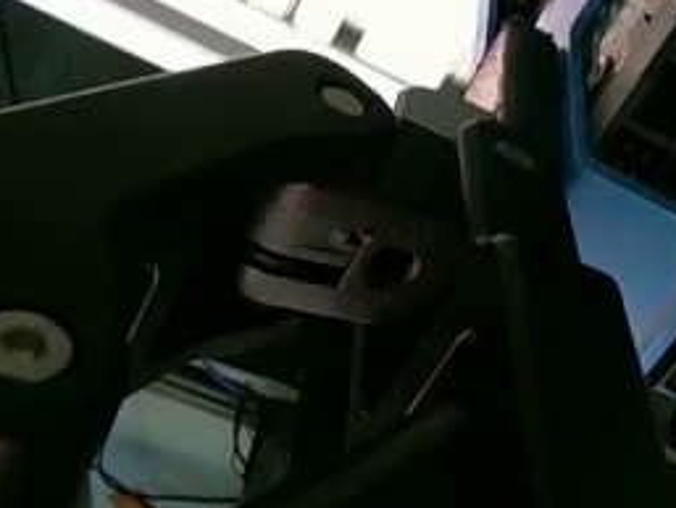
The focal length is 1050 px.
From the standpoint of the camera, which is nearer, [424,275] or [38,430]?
[38,430]

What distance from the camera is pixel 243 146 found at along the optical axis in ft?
0.336

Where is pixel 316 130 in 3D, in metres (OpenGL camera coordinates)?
(-0.002, 0.013, -0.107)

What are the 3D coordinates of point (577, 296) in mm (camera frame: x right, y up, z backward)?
(22, -4, -96)

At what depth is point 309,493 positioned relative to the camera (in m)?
0.075

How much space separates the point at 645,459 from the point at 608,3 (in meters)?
0.094

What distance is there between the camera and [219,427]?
1408 millimetres

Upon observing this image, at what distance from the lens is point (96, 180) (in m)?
0.092

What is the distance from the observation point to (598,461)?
78 millimetres

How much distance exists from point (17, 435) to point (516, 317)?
4.0 cm

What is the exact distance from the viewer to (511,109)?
5.26 inches

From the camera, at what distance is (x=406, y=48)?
35.6cm

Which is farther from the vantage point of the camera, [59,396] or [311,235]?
[311,235]

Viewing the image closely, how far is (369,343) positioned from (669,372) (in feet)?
0.154

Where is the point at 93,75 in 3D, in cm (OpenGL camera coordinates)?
(-28.1, 21.1, -128.8)

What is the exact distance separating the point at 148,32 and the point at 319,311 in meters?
0.275

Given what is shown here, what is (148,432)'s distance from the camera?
1.439 metres

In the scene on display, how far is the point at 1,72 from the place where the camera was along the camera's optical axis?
120.5 centimetres

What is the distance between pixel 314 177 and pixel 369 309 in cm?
1.6

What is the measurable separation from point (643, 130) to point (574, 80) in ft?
0.065
